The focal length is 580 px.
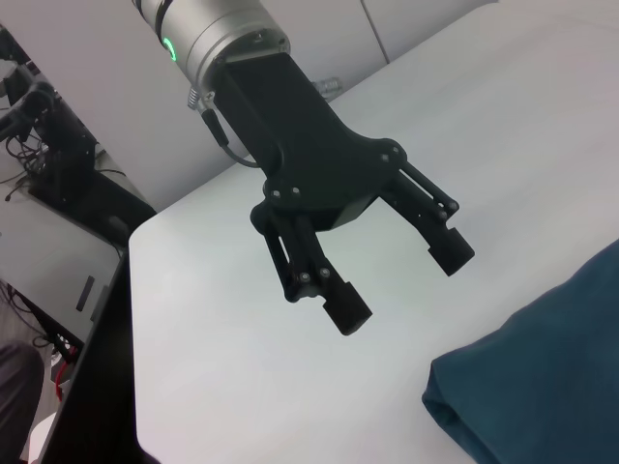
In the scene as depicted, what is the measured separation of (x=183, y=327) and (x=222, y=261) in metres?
0.090

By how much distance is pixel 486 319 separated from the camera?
1.339ft

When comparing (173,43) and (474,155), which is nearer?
(173,43)

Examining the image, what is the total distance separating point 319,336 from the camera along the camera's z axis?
18.82 inches

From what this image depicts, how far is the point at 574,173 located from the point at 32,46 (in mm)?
581

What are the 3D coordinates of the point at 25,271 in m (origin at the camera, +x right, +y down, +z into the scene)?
(-0.880, 0.110, 1.797)

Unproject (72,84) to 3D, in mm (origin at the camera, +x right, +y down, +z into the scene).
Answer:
(-289, -179, 703)

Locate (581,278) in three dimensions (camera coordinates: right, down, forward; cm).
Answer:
(15.3, 2.5, 33.9)

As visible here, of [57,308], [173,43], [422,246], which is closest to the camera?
[173,43]

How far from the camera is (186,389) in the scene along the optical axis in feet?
1.682

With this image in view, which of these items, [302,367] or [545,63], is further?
[545,63]

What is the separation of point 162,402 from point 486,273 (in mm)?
297

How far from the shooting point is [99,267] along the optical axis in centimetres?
188.3

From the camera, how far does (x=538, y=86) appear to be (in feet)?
1.946

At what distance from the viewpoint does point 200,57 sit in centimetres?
28.3

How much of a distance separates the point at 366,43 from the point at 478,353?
1.977ft

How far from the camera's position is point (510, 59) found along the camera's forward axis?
66.1 centimetres

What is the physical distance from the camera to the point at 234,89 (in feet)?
0.903

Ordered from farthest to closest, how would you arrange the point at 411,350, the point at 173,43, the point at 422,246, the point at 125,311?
the point at 125,311 > the point at 422,246 > the point at 411,350 > the point at 173,43

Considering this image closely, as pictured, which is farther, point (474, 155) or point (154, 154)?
point (154, 154)

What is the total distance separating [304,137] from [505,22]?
571 millimetres

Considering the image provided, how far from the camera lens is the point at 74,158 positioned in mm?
1625

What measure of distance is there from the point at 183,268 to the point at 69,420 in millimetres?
197
